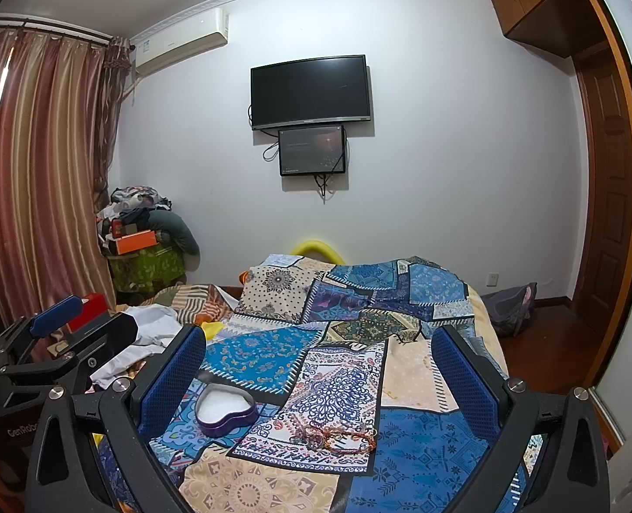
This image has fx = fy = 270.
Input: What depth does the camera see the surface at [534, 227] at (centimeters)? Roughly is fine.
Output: I'd say 143 cm.
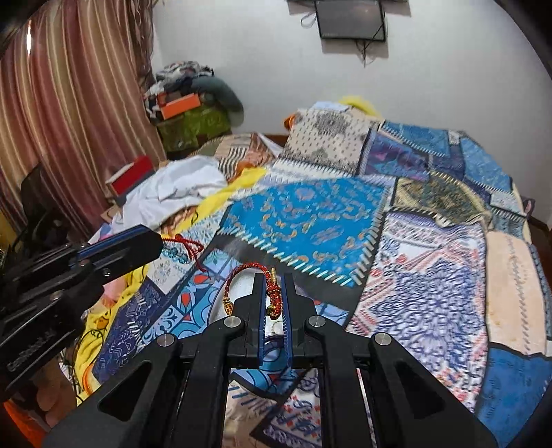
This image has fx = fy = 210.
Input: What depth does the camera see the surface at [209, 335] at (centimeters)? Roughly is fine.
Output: I'd say 7 cm.
